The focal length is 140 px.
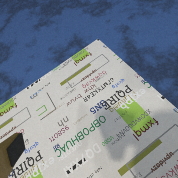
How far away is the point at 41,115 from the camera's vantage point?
20.1 centimetres

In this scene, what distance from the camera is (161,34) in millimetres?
213

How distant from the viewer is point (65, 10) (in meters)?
0.304

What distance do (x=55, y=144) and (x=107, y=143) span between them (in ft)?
0.211

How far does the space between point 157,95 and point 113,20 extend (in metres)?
0.159

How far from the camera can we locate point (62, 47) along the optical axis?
0.254 m

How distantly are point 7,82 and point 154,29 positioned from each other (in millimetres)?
257

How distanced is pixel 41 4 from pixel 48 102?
0.852 feet

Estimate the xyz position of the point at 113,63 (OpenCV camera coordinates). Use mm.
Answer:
(37, -37, 210)

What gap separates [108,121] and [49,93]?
0.321 feet

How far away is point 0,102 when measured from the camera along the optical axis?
0.231 meters

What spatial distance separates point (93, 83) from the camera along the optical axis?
20.3cm

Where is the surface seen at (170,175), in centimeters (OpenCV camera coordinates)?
(7.8, 8.3, 13.4)

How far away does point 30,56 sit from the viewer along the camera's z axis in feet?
0.865

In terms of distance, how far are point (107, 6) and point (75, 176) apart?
0.285 meters

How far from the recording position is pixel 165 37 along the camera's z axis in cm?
20.8

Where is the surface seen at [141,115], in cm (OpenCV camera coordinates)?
(6.2, 3.1, 16.6)

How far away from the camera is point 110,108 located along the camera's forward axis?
0.590 ft
